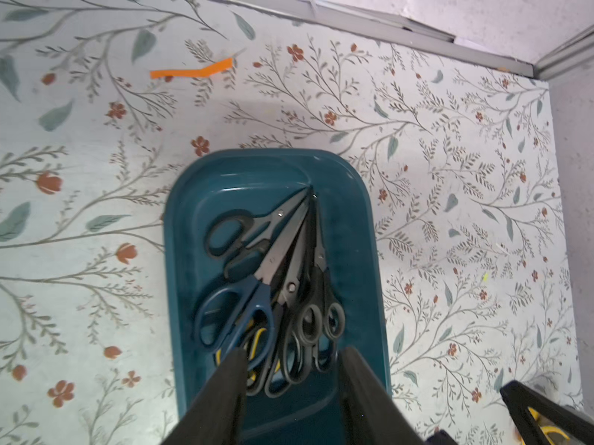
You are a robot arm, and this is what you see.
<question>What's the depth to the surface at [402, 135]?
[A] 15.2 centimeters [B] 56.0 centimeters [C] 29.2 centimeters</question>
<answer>C</answer>
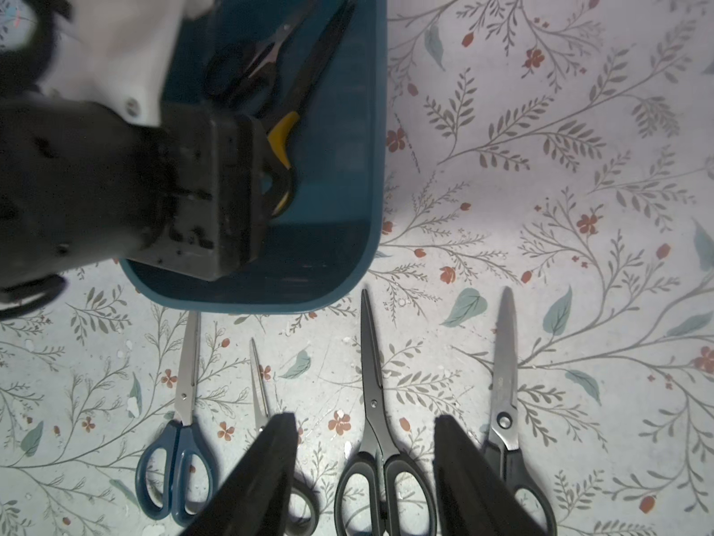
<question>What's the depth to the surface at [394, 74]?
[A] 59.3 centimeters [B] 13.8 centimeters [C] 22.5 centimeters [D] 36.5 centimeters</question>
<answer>C</answer>
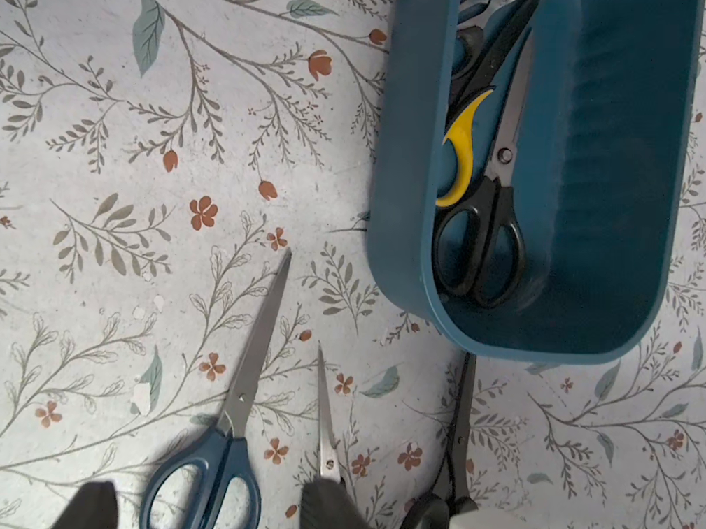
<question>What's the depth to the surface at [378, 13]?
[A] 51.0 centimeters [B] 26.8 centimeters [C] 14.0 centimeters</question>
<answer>B</answer>
